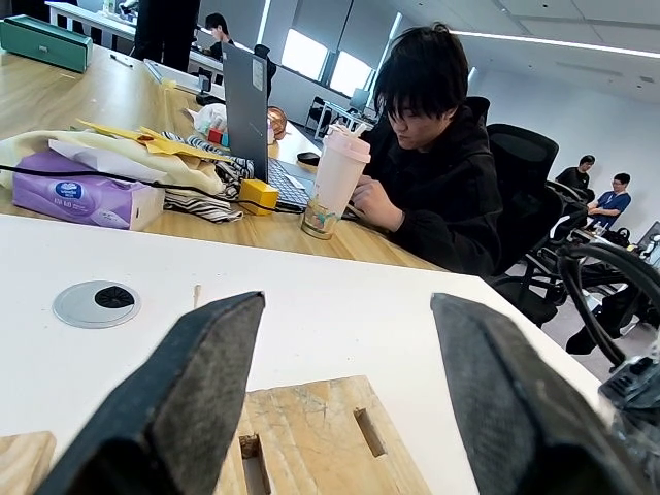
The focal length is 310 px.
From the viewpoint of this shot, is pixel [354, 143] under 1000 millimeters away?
Yes.

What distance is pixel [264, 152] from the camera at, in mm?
578 millimeters.

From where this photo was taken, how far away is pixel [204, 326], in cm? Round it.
7 centimeters.

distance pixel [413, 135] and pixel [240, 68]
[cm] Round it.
41 centimeters.

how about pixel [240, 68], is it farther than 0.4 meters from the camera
Yes.

